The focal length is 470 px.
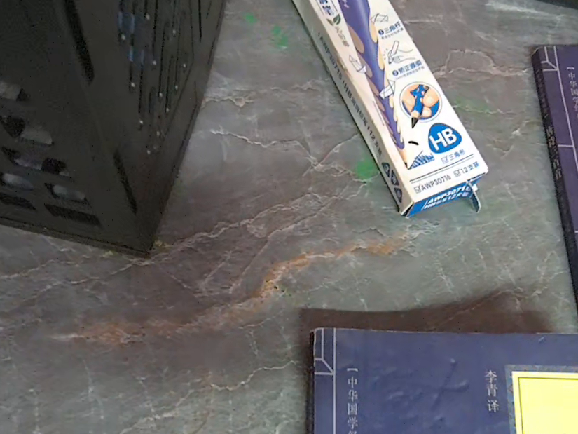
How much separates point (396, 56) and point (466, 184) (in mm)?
78

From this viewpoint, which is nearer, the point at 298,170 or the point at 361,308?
the point at 361,308

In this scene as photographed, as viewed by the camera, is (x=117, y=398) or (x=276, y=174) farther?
(x=276, y=174)

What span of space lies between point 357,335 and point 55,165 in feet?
0.457

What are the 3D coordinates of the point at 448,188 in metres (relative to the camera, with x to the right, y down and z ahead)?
(0.081, -0.013, 0.243)

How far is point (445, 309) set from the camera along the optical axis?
0.236m

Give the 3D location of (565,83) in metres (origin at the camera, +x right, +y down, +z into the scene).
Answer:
(0.165, -0.074, 0.288)

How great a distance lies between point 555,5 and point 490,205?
15.6cm

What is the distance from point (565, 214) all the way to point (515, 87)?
0.262 ft

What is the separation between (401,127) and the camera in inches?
10.02

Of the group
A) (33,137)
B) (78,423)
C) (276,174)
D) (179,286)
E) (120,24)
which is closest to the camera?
(120,24)

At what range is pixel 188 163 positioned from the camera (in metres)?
0.246

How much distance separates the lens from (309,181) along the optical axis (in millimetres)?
251

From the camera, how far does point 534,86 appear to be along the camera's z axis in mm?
296

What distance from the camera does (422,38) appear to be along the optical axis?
0.978ft

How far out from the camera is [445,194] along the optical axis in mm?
247

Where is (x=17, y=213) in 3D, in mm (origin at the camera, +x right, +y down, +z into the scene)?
(-121, -1, 210)

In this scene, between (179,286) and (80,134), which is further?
(179,286)

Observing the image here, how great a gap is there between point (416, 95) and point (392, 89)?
0.013 meters

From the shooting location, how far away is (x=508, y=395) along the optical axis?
7.93 inches

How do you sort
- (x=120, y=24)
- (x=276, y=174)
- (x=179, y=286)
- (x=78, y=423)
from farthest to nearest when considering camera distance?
(x=276, y=174) → (x=179, y=286) → (x=78, y=423) → (x=120, y=24)

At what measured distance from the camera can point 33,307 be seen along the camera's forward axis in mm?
209

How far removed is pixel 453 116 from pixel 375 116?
4.4cm
